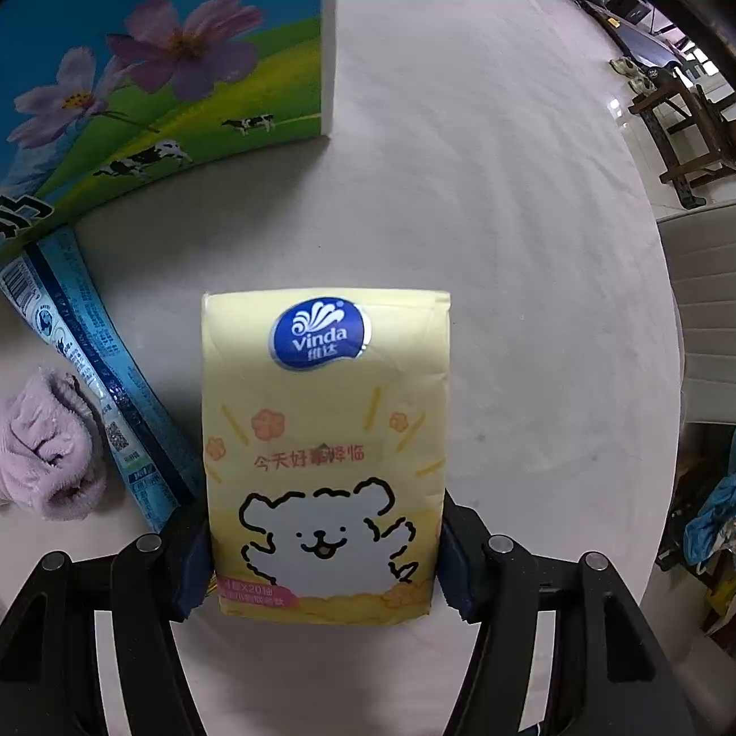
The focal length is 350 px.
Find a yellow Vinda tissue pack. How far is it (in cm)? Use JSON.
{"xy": [326, 442], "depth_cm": 7.7}
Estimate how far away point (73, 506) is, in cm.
10.5
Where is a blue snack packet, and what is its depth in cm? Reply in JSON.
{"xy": [93, 363], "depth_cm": 11.0}
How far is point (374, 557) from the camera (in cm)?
7.8
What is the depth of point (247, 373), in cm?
7.7
